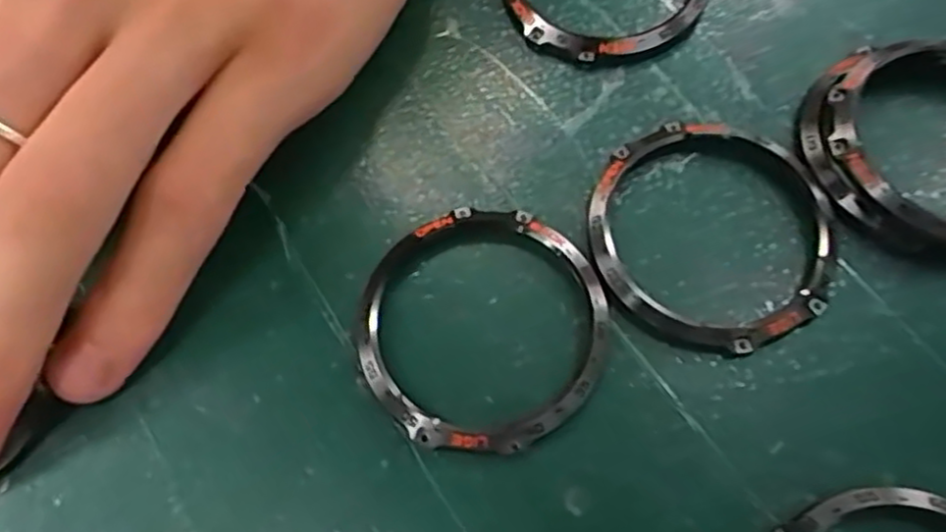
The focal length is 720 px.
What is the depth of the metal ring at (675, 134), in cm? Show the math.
Opposite edges: (587, 241), (834, 241)
Actual size ≈ 4.8 cm
Size in the image = 834 - 587 = 247 px
Distance from the camera = focal length * actual size / size in the image = 720 * 4.8 / 247 = 14.0 cm
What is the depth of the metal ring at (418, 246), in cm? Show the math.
Opposite edges: (352, 333), (609, 333)
Actual size ≈ 4.8 cm
Size in the image = 609 - 352 = 257 px
Distance from the camera = focal length * actual size / size in the image = 720 * 4.8 / 257 = 13.4 cm
